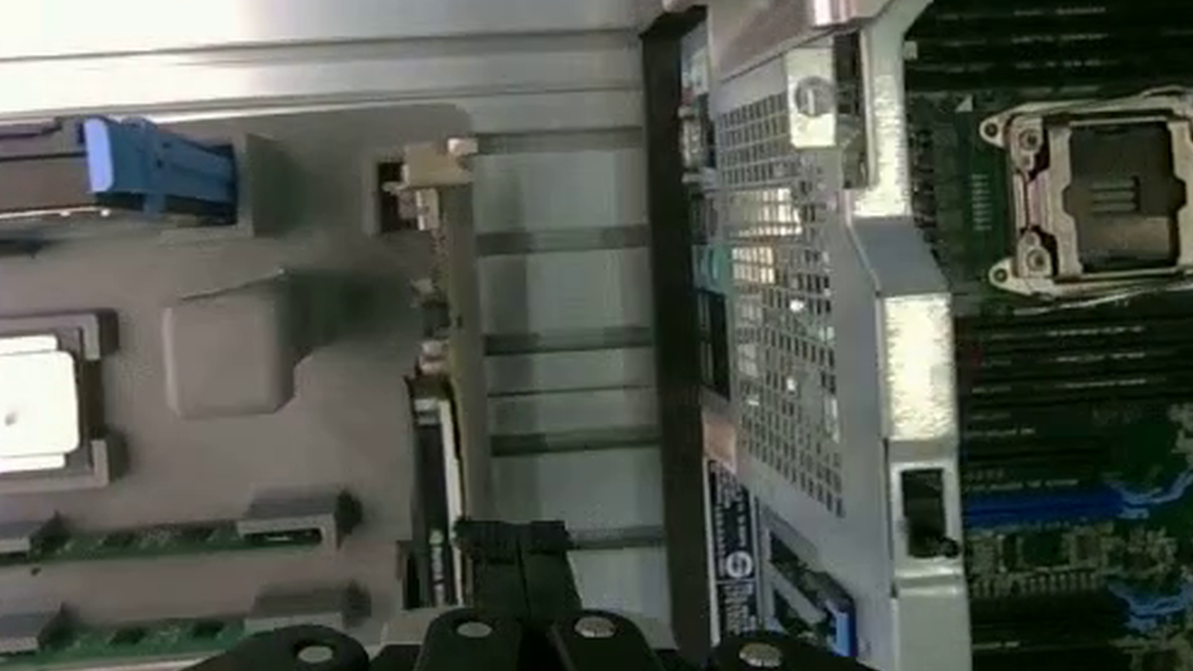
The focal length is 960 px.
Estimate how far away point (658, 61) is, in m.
0.363
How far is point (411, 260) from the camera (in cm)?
37.0
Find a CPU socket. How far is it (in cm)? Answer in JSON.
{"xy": [1116, 178], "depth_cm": 36.6}
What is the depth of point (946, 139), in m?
0.362
